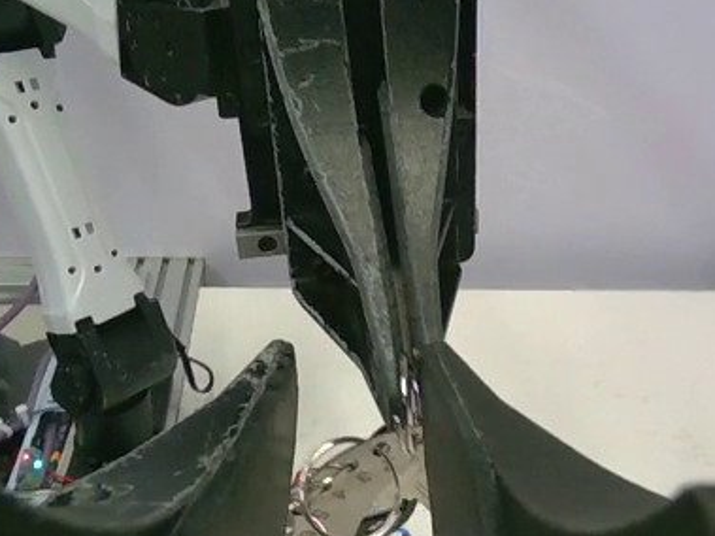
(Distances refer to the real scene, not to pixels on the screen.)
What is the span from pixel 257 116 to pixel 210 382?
52.4 cm

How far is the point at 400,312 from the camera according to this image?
0.176 meters

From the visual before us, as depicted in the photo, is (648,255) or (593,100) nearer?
(593,100)

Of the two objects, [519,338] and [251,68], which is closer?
[251,68]

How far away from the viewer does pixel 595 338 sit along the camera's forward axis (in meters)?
0.809

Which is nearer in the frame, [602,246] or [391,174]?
[391,174]

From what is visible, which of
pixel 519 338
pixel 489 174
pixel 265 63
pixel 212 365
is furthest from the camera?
pixel 489 174

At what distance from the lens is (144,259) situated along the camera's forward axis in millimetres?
886

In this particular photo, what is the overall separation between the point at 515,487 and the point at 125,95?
0.781 meters

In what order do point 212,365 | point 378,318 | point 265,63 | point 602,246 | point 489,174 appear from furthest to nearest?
point 602,246 > point 489,174 > point 212,365 > point 265,63 > point 378,318

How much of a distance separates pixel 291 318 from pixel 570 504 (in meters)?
0.741

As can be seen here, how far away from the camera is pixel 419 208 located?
0.182 meters

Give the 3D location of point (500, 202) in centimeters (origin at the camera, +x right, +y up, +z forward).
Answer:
(17.3, 7.9, 88.5)

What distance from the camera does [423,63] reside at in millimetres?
188

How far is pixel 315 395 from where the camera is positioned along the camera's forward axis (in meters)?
0.700

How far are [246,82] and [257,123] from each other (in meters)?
0.013

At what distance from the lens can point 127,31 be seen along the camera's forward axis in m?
0.339

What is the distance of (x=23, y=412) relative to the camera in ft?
2.127

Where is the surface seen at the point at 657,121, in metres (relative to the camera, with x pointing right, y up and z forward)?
(0.348, 0.170, 0.844)

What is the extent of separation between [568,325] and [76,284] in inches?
21.19

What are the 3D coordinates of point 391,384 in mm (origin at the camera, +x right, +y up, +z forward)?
(8, -26, 168)

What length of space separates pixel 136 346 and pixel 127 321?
0.065 ft

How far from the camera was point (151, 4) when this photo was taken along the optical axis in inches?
12.60
